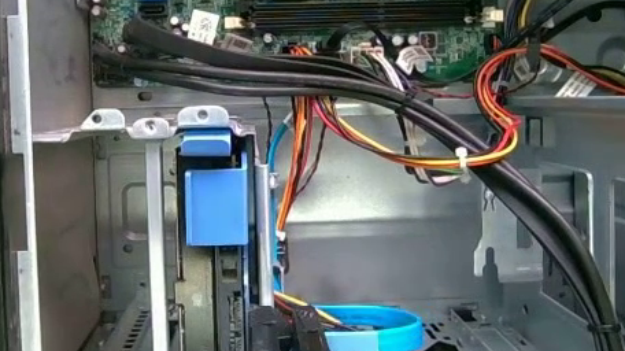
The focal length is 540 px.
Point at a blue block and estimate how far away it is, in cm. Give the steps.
Pixel: (217, 194)
Opposite edges: (217, 169), (217, 244)
Size in pixels = 244 - 169 = 75 px
Actual size ≈ 2.6 cm
Depth = focal length × actual size / size in pixels = 540 × 2.6 / 75 = 18.7 cm
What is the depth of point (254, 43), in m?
0.320
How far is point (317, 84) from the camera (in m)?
0.260
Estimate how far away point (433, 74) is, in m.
0.325
